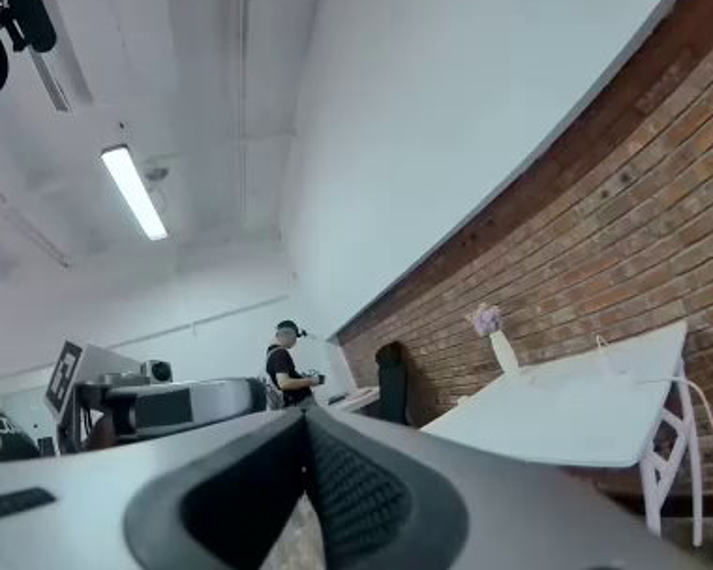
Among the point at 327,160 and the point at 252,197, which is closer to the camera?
the point at 327,160

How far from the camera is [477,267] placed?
1.358 meters

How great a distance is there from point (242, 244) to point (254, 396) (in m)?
3.798

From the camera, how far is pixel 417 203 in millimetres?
1378

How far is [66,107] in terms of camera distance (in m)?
1.105

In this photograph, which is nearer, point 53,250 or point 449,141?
point 449,141

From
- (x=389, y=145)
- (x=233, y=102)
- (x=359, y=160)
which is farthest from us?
(x=233, y=102)

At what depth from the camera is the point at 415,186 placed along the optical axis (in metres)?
1.349

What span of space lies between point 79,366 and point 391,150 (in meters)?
1.529

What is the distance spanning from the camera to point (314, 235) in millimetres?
2732

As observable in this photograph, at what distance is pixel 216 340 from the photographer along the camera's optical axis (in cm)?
307.2

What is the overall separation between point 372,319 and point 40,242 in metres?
3.894

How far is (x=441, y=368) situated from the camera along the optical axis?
182.6cm

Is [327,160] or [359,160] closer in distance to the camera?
[359,160]

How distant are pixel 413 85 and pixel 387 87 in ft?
0.637

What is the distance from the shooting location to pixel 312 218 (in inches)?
103.67

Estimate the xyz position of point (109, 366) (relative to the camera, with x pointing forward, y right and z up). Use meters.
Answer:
(0.163, -0.186, -0.067)

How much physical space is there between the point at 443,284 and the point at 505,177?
0.755 meters

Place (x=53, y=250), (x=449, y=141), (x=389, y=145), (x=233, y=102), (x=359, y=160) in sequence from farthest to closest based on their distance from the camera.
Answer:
(x=53, y=250), (x=233, y=102), (x=359, y=160), (x=389, y=145), (x=449, y=141)

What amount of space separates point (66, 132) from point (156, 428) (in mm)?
2717

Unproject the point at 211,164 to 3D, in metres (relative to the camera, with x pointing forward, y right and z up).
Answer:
(2.333, -1.366, 1.172)

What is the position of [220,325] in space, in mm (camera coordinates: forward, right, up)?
(3147, -1628, -509)

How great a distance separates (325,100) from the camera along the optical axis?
5.769 ft
